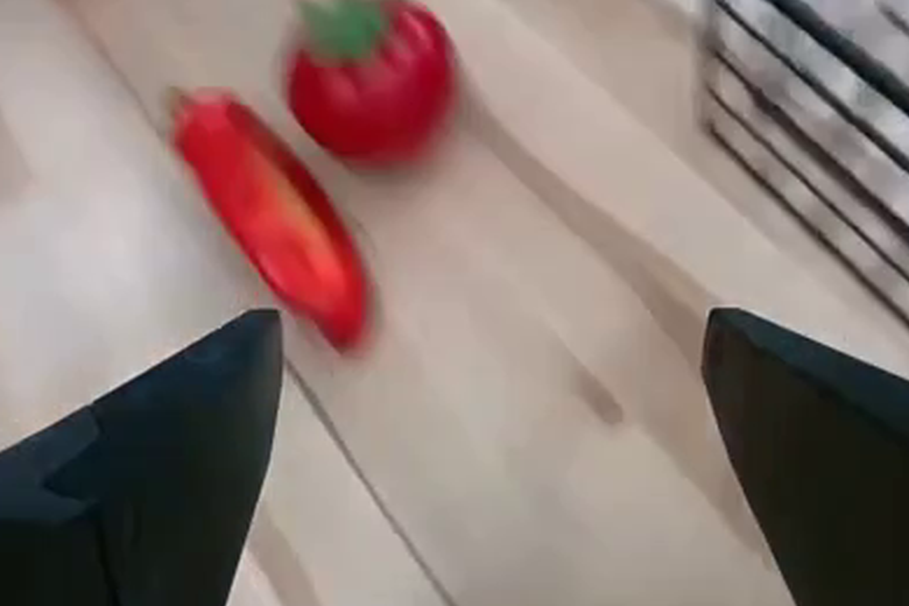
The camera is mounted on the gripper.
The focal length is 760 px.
In which direction and by how much should the end effector translate sideways to align with the pepper at pixel (266, 199)? (in centimetres)
Answer: 7.6 centimetres to the left, more or less.
How far ahead along the tool axis is the pepper at pixel (266, 199) from the TCP? (in centimetres)
Answer: Approximately 17.4 centimetres.
